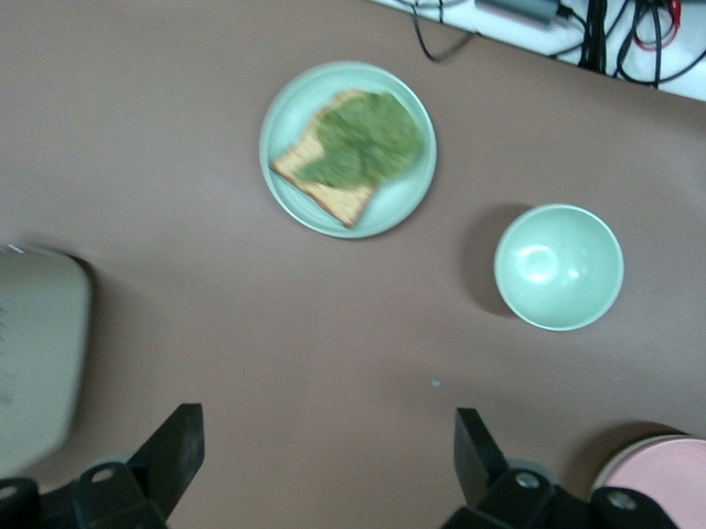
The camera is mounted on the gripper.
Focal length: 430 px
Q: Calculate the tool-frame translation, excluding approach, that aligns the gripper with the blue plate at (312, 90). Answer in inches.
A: It's 1.6 inches to the left and 9.5 inches up in the gripper's frame.
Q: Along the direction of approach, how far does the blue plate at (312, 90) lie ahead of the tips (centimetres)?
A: It's 36.1 centimetres.
